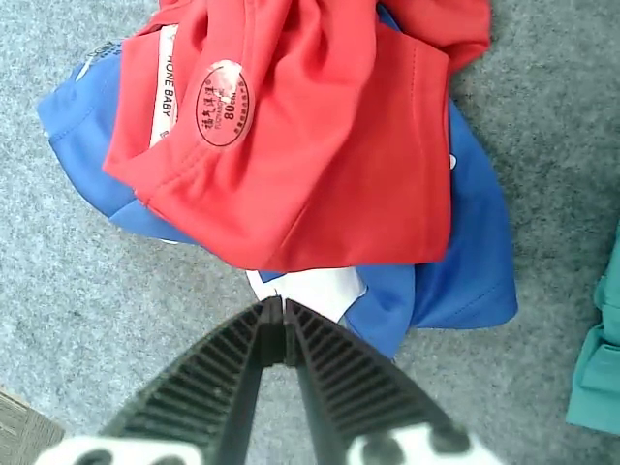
| the red shirt near (320, 145) depth (from camera) | 7 inches. |
| the blue shirt near (465, 272) distance from lens | 9 inches. |
| the spot at (417, 377) depth estimate | 11 inches. |
